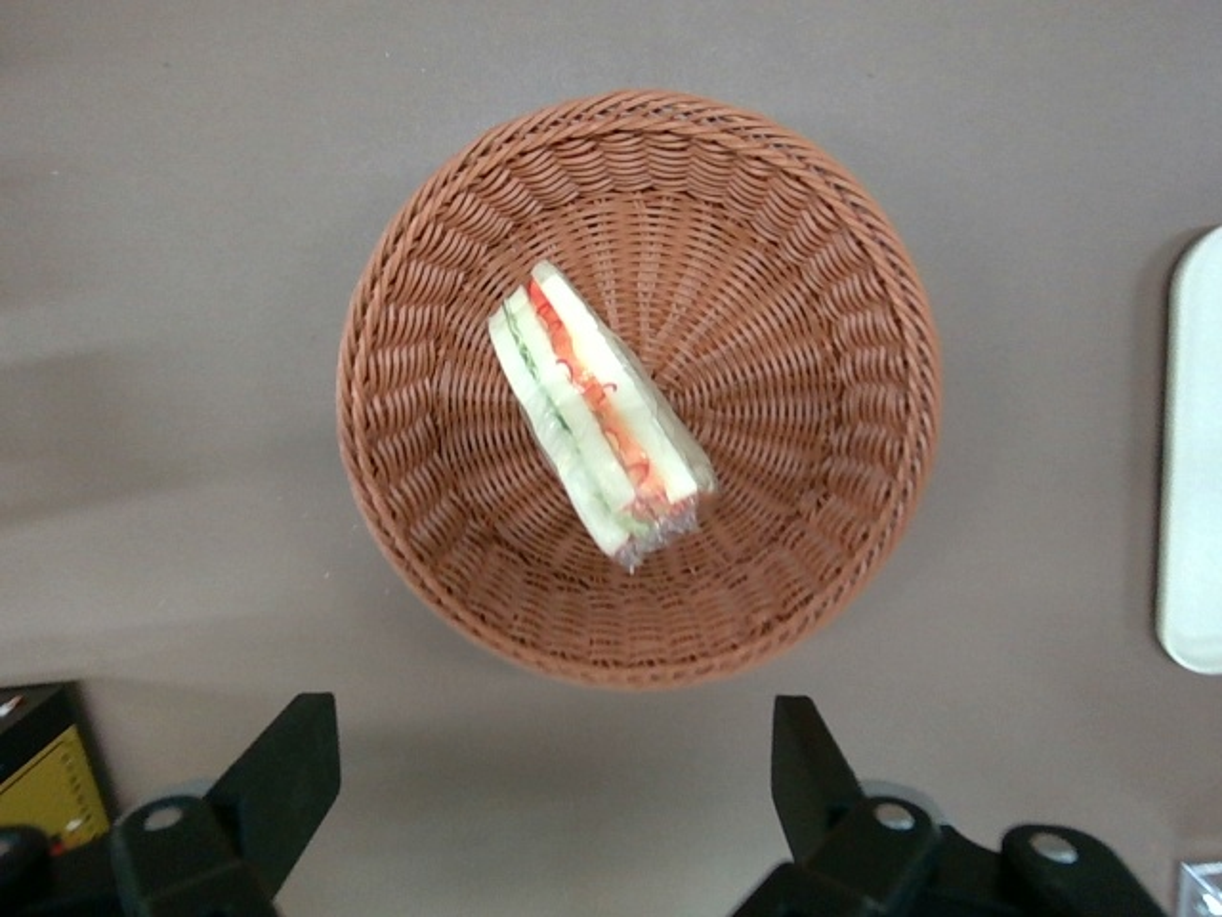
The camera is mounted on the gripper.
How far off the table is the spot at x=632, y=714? 0.0 cm
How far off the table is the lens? 40.8 cm
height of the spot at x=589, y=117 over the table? 5.6 cm
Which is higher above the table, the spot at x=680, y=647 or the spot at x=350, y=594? The spot at x=680, y=647
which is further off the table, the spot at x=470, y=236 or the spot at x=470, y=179 The spot at x=470, y=179
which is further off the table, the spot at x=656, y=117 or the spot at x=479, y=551 The spot at x=656, y=117
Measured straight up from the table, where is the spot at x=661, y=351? 1.8 cm
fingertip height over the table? 26.4 cm
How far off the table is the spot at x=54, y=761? 3.6 cm
